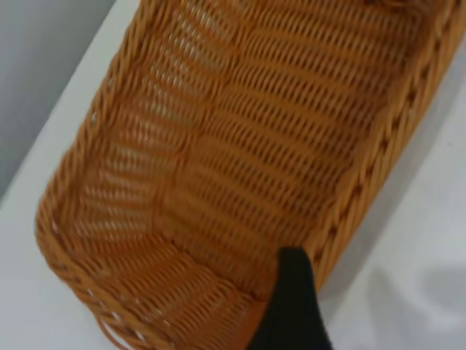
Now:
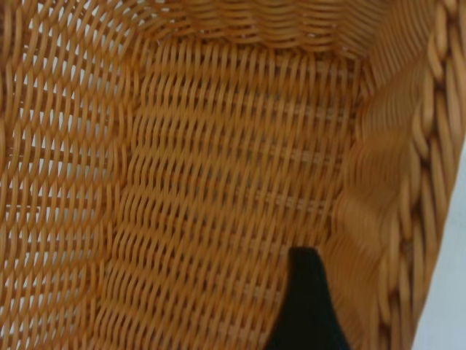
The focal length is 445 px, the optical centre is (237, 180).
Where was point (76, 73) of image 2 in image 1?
out of view
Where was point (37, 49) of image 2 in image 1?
out of view
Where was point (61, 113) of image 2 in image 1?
[205, 11]
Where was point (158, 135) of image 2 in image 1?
[263, 48]
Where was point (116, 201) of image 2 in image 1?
[219, 89]
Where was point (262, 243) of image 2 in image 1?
[315, 134]
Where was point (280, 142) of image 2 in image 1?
[349, 64]
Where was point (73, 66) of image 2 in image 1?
out of view
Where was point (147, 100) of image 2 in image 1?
[262, 23]
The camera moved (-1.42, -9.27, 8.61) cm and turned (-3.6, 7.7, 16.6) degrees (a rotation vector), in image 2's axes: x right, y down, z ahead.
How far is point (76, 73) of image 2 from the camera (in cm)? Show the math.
Same point in image 1: out of view, so can't triangulate
Depth ≈ 23.0 cm
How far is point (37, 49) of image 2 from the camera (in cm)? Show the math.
Same point in image 1: out of view, so can't triangulate
Depth ≈ 21.3 cm
